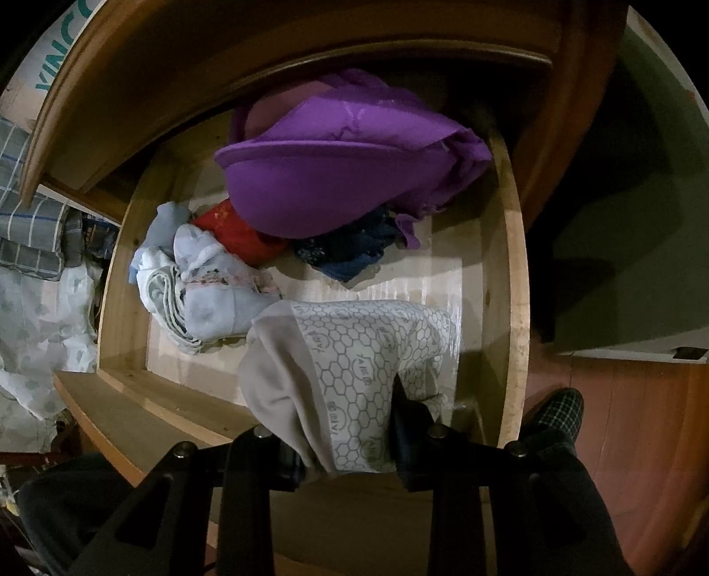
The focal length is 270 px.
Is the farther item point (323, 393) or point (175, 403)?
point (175, 403)

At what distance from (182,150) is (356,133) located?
0.310 metres

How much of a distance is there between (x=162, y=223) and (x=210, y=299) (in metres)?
0.137

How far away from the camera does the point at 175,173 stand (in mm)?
273

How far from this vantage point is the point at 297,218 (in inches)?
4.87

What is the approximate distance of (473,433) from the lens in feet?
0.472

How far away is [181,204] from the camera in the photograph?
27.8 centimetres

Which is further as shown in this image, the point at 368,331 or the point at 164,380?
the point at 164,380

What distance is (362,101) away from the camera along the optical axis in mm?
73

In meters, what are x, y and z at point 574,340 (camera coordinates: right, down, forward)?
(0.256, 0.039, 0.230)

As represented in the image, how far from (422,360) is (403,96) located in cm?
12.1

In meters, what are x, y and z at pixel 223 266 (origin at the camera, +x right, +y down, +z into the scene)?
(-0.090, -0.029, 0.179)

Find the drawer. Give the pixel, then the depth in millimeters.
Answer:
[510,266], 109 millimeters

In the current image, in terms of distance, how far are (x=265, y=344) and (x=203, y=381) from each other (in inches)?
7.02

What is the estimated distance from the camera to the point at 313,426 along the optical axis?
7.9 cm

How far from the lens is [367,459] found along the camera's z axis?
0.086 metres

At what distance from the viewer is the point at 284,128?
0.080 m

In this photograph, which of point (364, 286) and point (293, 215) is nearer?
point (293, 215)
